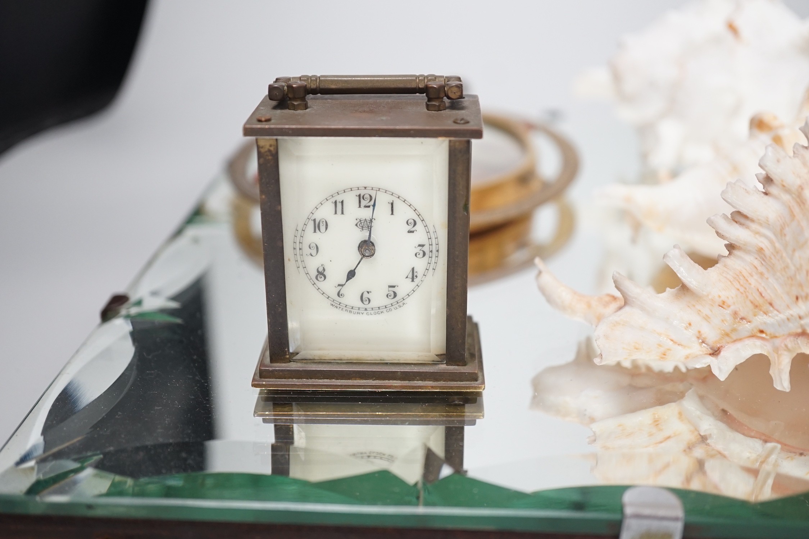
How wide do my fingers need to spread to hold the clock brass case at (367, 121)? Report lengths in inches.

Approximately 2 inches.

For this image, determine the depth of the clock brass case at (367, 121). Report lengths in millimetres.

About 307 millimetres.

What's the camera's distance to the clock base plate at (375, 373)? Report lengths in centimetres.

Looks like 34 centimetres.

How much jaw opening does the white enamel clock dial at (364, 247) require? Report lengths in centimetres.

About 4 centimetres.

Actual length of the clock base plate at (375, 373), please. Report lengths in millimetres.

62 millimetres.

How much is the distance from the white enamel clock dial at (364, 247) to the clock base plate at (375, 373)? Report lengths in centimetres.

Somewhere around 4 centimetres.

